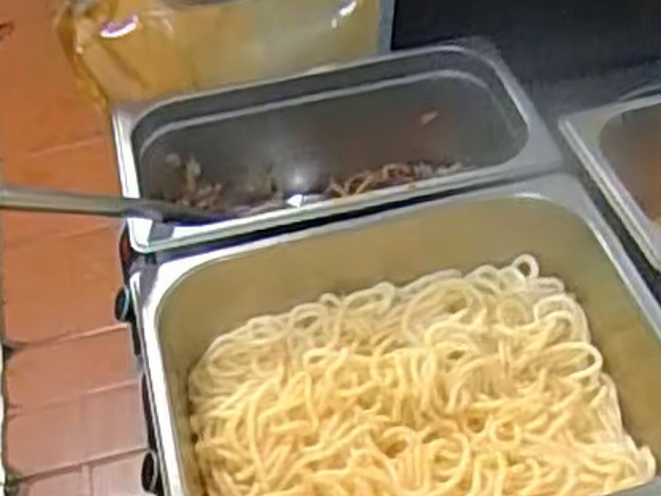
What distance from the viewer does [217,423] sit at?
0.651 metres

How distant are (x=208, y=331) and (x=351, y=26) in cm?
29.3

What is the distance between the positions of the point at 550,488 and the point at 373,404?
0.124 metres

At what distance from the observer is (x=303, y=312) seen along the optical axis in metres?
0.723

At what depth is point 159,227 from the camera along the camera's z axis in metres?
0.711

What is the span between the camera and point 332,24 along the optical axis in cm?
84.1

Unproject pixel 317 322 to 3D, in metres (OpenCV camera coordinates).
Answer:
(-0.009, 0.054, 0.714)

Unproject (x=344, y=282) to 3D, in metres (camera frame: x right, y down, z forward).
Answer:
(0.010, 0.025, 0.720)

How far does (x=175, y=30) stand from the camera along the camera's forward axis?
2.744 feet

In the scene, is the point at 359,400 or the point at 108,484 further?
the point at 108,484

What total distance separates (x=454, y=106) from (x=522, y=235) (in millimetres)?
198

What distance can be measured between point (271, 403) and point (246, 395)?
0.068 ft

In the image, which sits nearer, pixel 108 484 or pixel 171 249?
pixel 171 249

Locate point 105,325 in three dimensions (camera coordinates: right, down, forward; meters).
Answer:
(-0.472, 0.163, 2.074)

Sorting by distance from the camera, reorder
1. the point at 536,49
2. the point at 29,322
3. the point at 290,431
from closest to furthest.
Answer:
1. the point at 290,431
2. the point at 536,49
3. the point at 29,322

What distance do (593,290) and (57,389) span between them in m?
1.488

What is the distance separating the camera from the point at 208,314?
0.718 metres

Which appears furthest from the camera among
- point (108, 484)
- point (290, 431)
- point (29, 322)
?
point (29, 322)

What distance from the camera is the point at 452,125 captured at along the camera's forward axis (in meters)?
0.889

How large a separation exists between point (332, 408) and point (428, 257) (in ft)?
0.445

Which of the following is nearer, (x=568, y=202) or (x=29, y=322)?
(x=568, y=202)

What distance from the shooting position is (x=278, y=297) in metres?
0.721

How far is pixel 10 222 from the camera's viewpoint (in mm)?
2302
